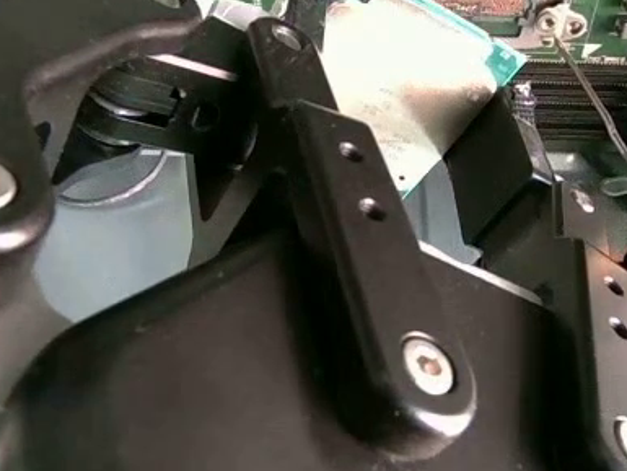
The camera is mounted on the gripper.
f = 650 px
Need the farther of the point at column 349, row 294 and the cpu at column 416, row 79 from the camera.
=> the cpu at column 416, row 79
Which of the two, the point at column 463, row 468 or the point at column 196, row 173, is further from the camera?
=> the point at column 196, row 173
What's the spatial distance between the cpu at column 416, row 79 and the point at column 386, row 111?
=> roughly 0.4 inches
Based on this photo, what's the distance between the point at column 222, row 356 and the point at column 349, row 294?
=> roughly 0.6 inches
